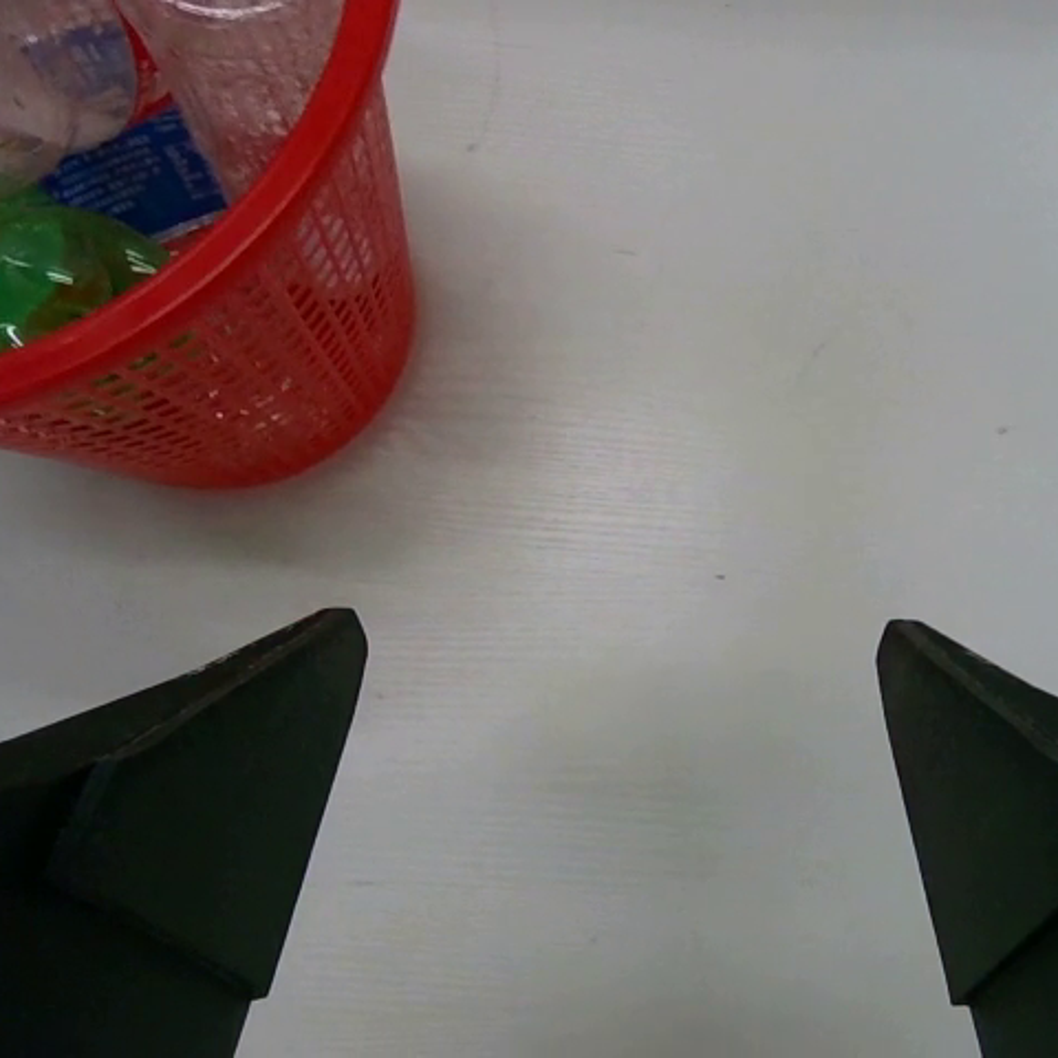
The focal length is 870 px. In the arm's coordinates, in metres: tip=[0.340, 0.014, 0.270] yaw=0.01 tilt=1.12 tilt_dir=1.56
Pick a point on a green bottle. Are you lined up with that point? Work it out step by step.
Green bottle: at (27, 276)
Going straight down, the gripper lands at: (620, 707)
Offset right in the picture ≈ -0.164 m
Offset up in the picture ≈ 0.106 m
Picture right, in the arm's axes = (cos(yaw), sin(yaw)) = (cos(0.01), sin(0.01)) = (1.000, 0.010)
Picture up, in the arm's axes = (-sin(yaw), cos(yaw)) = (-0.010, 1.000)
Move = offset right · picture right + offset up · picture up = -0.164 · (1.000, 0.010) + 0.106 · (-0.010, 1.000) = (-0.165, 0.104) m
Target = tip + move = (0.340, 0.014) + (-0.165, 0.104) = (0.175, 0.118) m
Length of the move = √((-0.165)² + 0.104²) = 0.195 m
Lined up (within 0.02 m)? 0.195 ≥ 0.02, so no
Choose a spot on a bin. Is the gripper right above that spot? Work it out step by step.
Bin: at (236, 331)
Going straight down, the gripper lands at: (620, 707)
Offset right in the picture ≈ -0.111 m
Offset up in the picture ≈ 0.097 m
Picture right, in the arm's axes = (cos(yaw), sin(yaw)) = (cos(0.01), sin(0.01)) = (1.000, 0.010)
Picture up, in the arm's axes = (-sin(yaw), cos(yaw)) = (-0.010, 1.000)
Move = offset right · picture right + offset up · picture up = -0.111 · (1.000, 0.010) + 0.097 · (-0.010, 1.000) = (-0.112, 0.096) m
Target = tip + move = (0.340, 0.014) + (-0.112, 0.096) = (0.228, 0.110) m
Length of the move = √((-0.112)² + 0.096²) = 0.148 m
Lined up (within 0.02 m)? 0.148 ≥ 0.02, so no
